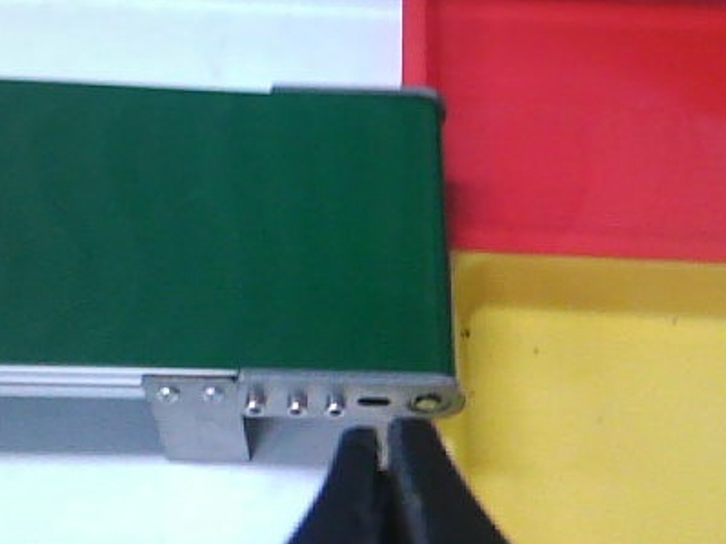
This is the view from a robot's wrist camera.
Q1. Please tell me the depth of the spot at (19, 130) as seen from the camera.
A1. 38.7cm.

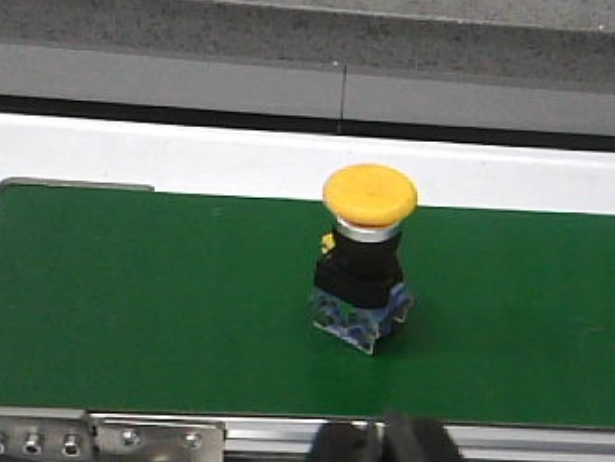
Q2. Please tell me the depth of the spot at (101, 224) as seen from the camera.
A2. 45.7cm.

